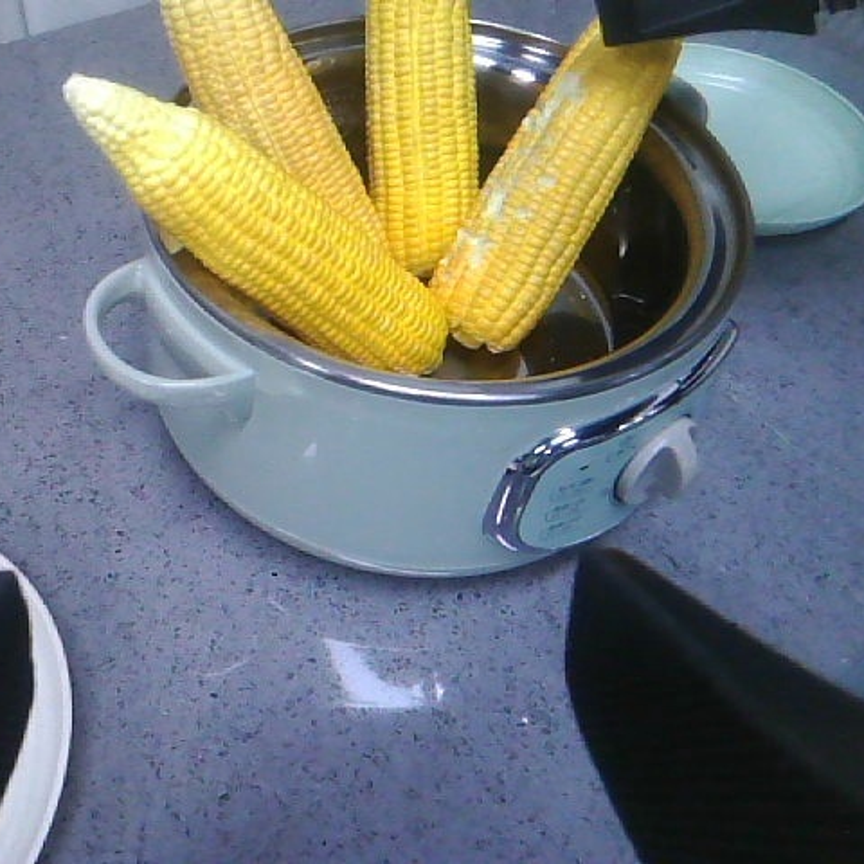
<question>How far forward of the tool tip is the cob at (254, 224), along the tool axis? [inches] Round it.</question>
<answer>Estimated 8 inches.</answer>
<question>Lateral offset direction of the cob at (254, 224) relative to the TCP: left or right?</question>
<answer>The cob at (254, 224)? left.</answer>
